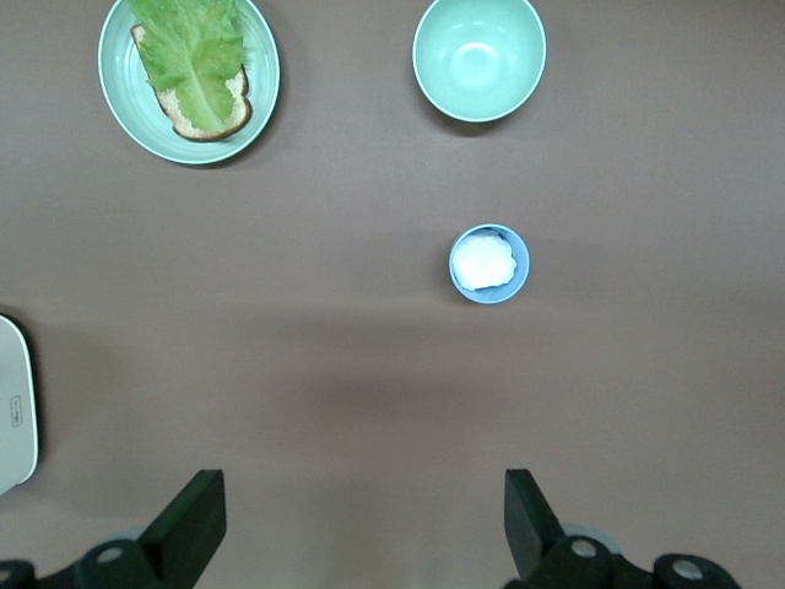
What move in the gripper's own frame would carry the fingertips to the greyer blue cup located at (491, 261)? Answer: right 11.9 centimetres, up 7.2 centimetres, forward 39.1 centimetres
